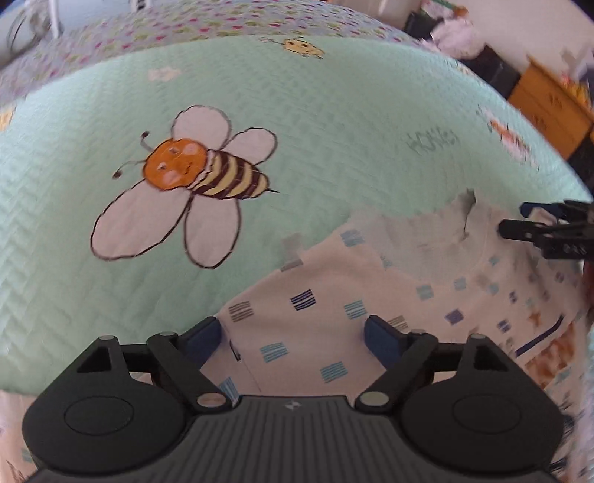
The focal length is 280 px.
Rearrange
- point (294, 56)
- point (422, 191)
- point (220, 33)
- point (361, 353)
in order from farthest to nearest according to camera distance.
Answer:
point (220, 33) → point (294, 56) → point (422, 191) → point (361, 353)

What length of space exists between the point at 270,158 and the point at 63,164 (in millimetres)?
206

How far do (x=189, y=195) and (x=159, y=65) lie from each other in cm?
29.7

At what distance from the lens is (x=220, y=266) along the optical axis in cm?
16.2

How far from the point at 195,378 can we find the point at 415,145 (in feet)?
0.996

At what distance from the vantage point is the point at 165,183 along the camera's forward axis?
0.623ft

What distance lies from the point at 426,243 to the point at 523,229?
0.318ft

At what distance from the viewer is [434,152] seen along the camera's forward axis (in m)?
0.272

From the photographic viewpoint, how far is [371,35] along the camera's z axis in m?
0.587

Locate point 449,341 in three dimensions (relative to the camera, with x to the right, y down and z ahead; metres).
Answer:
(0.102, 0.057, 0.150)

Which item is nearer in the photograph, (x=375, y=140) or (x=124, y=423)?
(x=124, y=423)

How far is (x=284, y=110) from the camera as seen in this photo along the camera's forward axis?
0.265 m

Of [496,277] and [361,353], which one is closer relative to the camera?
[361,353]

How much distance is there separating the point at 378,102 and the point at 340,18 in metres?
0.689

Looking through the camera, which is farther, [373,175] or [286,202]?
[373,175]

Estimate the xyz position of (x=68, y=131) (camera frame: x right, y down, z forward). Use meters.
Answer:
(-0.254, -0.138, 0.214)

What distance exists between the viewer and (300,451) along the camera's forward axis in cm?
4.4

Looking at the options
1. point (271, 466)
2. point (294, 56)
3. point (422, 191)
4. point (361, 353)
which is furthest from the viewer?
point (294, 56)

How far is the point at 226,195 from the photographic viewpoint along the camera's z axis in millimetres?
191

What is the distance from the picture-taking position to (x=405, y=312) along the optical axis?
0.161m

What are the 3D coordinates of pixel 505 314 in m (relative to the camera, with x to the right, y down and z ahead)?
(0.168, 0.049, 0.165)

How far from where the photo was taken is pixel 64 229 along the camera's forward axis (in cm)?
15.5

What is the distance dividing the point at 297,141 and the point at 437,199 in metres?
0.139
